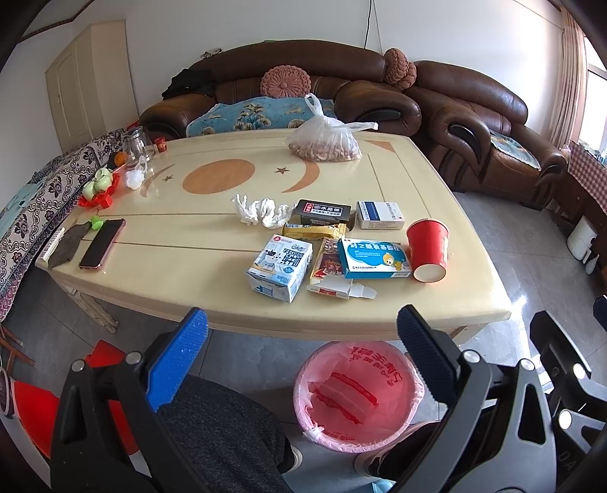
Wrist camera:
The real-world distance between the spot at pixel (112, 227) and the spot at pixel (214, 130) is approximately 39.7 inches.
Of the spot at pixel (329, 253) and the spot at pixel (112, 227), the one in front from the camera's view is the spot at pixel (329, 253).
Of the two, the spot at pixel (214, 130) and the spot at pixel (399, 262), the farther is the spot at pixel (214, 130).
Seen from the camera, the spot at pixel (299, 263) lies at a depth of 12.3 inches.
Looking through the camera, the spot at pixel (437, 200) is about 19.5 inches away.
